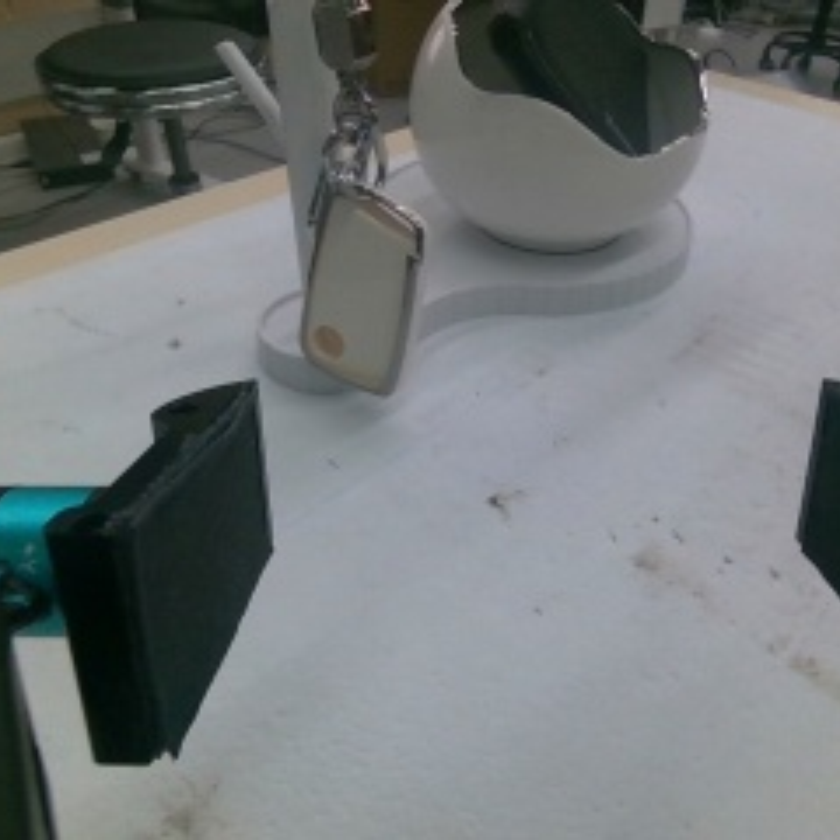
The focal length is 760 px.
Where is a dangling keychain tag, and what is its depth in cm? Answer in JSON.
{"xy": [369, 232], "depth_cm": 24.7}
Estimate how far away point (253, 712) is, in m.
0.190
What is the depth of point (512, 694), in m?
0.197
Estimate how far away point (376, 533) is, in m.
0.237
